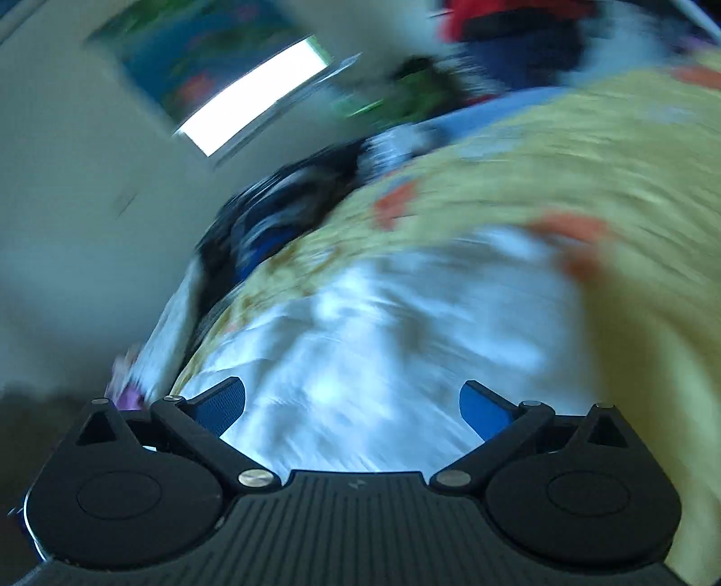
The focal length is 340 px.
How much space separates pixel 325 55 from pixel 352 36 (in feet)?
0.99

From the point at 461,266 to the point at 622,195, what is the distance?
0.17 metres

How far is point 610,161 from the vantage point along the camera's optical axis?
253 millimetres

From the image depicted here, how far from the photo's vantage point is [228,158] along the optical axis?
184.5cm

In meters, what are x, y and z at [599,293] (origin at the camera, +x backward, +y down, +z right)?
(-0.195, -0.006, 0.174)

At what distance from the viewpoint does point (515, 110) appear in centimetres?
47.8

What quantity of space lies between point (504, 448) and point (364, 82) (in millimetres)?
2169

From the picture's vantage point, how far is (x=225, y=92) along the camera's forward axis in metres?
1.73

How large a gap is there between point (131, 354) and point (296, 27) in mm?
2319

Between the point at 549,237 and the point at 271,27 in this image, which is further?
the point at 271,27

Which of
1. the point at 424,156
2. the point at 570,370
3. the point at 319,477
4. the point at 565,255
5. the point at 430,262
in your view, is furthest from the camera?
the point at 424,156

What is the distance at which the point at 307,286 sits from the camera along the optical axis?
523 mm

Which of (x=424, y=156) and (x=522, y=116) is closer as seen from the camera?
(x=522, y=116)

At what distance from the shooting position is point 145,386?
2.698 feet

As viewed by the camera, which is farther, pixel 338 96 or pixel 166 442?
pixel 338 96

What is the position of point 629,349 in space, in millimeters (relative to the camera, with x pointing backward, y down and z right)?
(-156, 30, 169)

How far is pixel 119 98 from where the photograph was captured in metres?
1.38

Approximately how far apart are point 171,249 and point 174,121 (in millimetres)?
807

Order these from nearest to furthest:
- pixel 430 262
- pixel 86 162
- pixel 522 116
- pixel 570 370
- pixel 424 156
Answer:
pixel 570 370, pixel 430 262, pixel 522 116, pixel 424 156, pixel 86 162

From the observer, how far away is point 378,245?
1.525 feet

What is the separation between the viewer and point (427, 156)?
57.8 cm

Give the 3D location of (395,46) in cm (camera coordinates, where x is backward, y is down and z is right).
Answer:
(-199.4, -193.9, 29.5)

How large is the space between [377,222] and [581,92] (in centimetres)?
41.6
